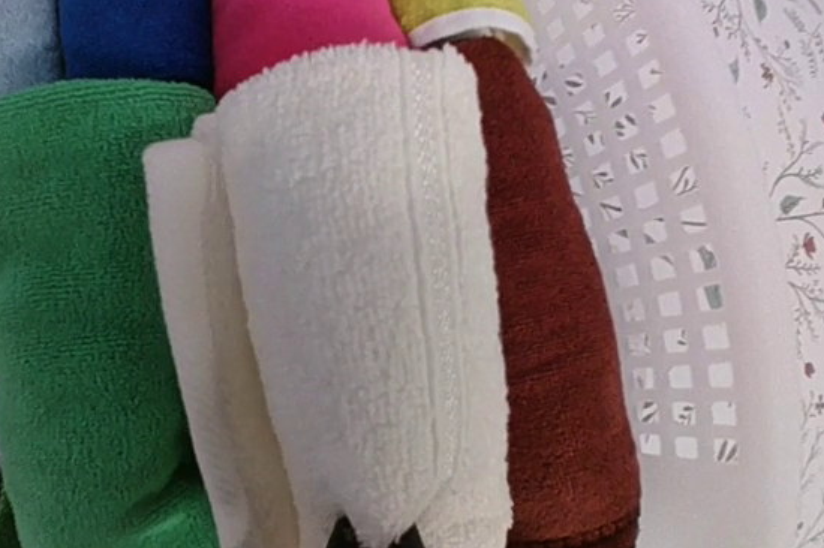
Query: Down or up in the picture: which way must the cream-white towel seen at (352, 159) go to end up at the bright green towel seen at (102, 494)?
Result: Down.
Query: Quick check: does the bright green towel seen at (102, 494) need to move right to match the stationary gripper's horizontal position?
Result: Yes.
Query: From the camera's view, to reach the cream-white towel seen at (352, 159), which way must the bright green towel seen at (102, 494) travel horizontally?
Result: Right.
